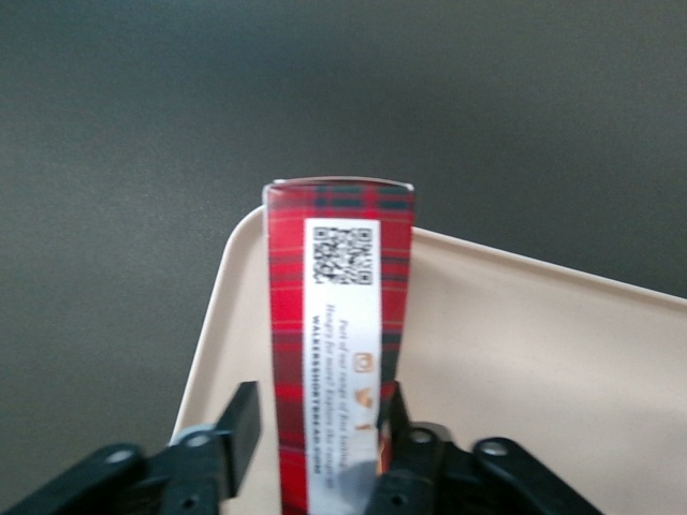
How far back from the lens is the red cookie box at (340, 343), in cm? No need to be exact.
Answer:
About 11 cm.
How far back from the lens is the surface at (170, 132), in cm? No need to be exact.
Answer:
About 21 cm.
How far back from the lens is the surface at (364, 52), in cm? No need to be exact.
Answer:
About 22 cm.
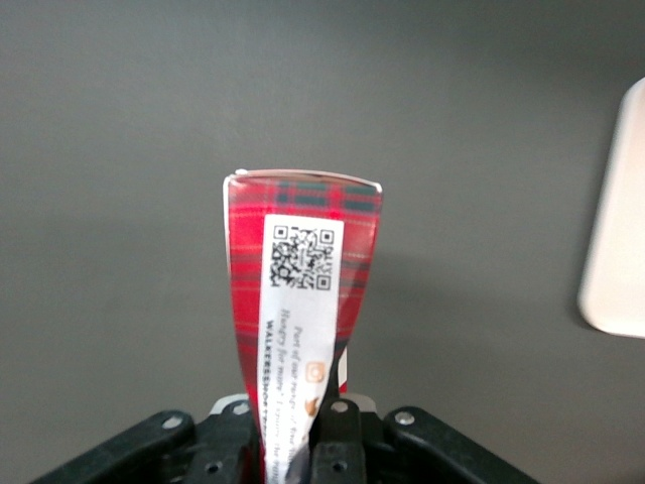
How far back from the lens is the box at (303, 273), in cm? No need to be exact.
Answer:
About 10 cm.
How far back from the lens is the tray at (617, 243), in cm? No need to be exact.
Answer:
About 40 cm.
How far back from the lens is the surface at (607, 76), in cm? No need to be exact.
Answer:
About 39 cm.
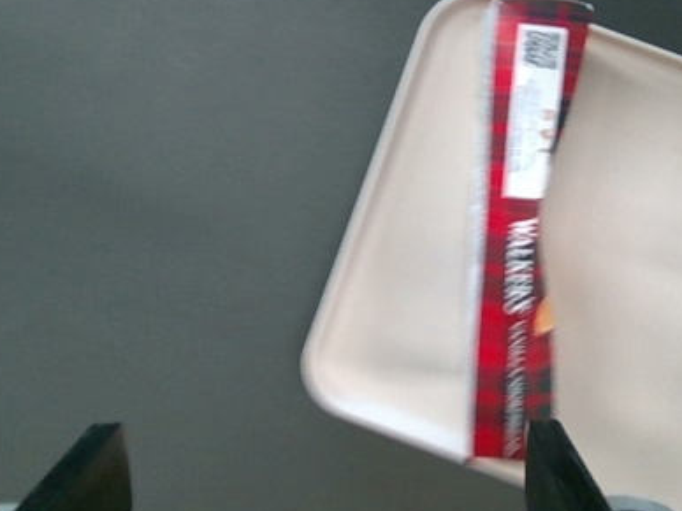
How far back from the lens is the box at (517, 251), in cm? No need to be exact.
Answer:
About 36 cm.
How far back from the lens is the surface at (491, 271), in cm? No need to be exact.
Answer:
About 36 cm.
How far back from the lens is the surface at (167, 50), in cm? No need to be exact.
Answer:
About 40 cm.
